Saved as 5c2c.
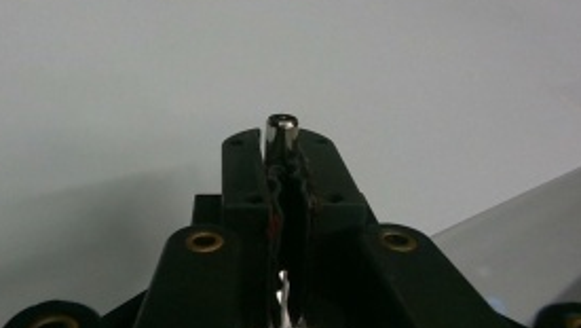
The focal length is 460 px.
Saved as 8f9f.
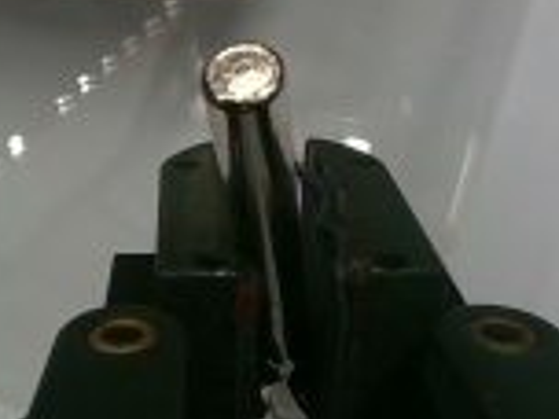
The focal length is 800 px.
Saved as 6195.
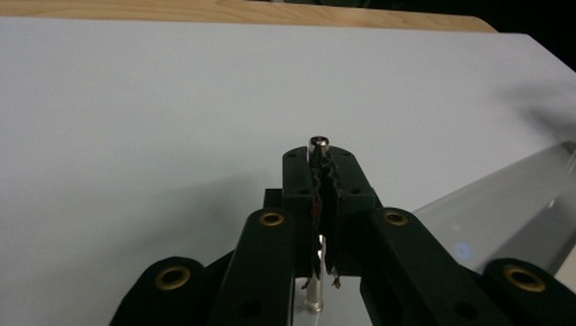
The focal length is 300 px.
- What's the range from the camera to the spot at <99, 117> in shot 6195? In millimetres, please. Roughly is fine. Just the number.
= 141
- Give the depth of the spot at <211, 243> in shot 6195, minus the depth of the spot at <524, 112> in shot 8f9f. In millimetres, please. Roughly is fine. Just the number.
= -59
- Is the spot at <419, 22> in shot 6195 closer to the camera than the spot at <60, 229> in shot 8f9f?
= no
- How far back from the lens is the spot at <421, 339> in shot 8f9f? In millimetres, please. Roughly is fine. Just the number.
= 79
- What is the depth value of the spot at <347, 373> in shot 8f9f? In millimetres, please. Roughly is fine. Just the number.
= 81
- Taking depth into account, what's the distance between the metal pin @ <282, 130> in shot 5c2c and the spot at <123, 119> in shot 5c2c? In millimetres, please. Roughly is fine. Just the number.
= 78
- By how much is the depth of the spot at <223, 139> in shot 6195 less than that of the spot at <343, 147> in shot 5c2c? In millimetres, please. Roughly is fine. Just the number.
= 29
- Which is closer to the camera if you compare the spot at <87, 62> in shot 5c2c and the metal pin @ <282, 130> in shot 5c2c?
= metal pin @ <282, 130> in shot 5c2c
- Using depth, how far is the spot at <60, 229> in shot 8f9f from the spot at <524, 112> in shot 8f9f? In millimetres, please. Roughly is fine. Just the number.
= 110
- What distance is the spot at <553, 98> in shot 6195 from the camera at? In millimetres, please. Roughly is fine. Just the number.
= 349
